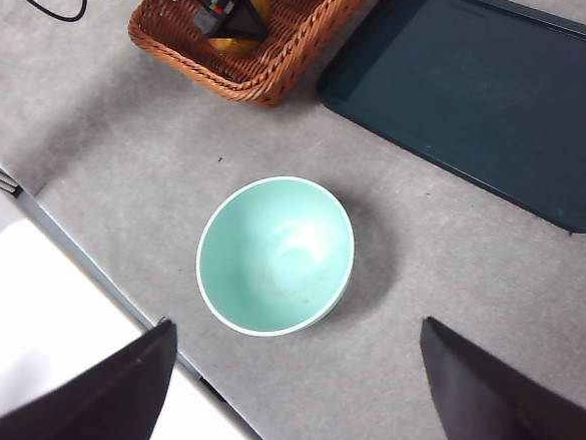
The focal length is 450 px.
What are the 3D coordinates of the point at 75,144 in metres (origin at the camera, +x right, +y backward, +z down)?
(-0.239, -0.503, -0.083)

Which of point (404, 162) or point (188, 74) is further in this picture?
point (188, 74)

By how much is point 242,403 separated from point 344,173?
0.205m

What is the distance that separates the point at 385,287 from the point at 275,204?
0.360 ft

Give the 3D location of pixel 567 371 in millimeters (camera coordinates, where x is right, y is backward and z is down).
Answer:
(178, -292, 98)

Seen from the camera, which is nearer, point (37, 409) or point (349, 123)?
point (37, 409)

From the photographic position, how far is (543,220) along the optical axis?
0.330m

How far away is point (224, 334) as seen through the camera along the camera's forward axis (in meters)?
0.373

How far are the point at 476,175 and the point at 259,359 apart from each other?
0.222m

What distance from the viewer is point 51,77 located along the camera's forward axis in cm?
55.8

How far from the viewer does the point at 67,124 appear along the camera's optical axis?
20.43 inches

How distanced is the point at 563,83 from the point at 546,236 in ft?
0.424

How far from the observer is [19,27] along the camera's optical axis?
2.029 feet

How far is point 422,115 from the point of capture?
0.386 m

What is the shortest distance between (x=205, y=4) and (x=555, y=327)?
37.6cm

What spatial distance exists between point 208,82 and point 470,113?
222 mm

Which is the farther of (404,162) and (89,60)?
(89,60)

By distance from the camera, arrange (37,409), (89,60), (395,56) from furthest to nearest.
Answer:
1. (89,60)
2. (395,56)
3. (37,409)

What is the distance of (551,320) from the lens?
1.001 ft

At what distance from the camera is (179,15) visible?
18.90 inches

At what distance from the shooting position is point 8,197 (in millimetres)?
506

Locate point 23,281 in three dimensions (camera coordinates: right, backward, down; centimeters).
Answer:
(-26.7, -45.3, 6.1)

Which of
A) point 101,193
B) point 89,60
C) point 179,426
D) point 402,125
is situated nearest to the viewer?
point 179,426
